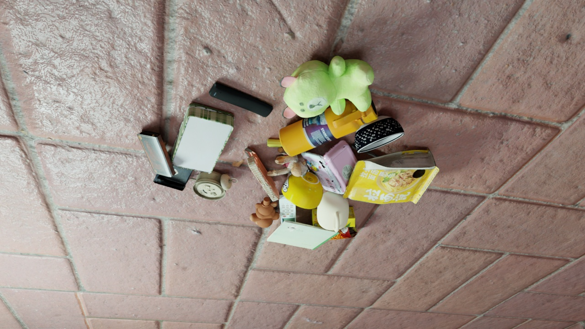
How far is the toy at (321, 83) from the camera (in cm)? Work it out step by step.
Edges: (280, 84), (374, 75)
Actual span ≈ 20.0 cm
Span in pixels = √((374 - 280)² + (84 - 75)²) = 94 px
Focal length ≈ 420 px
Depth = focal length × actual span / span in pixels = 420 × 20.0 / 94 = 89.4 cm
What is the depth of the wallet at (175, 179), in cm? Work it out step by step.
Edges: (155, 174), (186, 184)
Actual span ≈ 8.8 cm
Span in pixels = √((186 - 155)² + (184 - 174)²) = 33 px
Depth = focal length × actual span / span in pixels = 420 × 8.8 / 33 = 112.0 cm
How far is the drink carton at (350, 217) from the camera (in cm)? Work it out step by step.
Edges: (311, 216), (355, 216)
Actual span ≈ 14.0 cm
Span in pixels = 355 - 311 = 44 px
Depth = focal length × actual span / span in pixels = 420 × 14.0 / 44 = 133.6 cm
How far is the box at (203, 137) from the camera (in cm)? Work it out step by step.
Edges: (213, 108), (193, 169)
Actual span ≈ 16.3 cm
Span in pixels = √((213 - 193)² + (169 - 108)²) = 64 px
Depth = focal length × actual span / span in pixels = 420 × 16.3 / 64 = 107.0 cm
